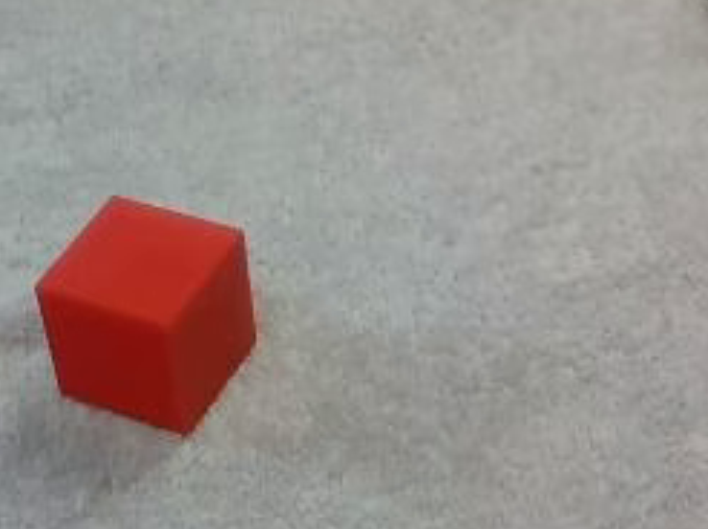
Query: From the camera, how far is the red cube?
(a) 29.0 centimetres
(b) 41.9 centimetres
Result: (b)
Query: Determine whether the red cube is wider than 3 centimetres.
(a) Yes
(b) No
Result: (a)
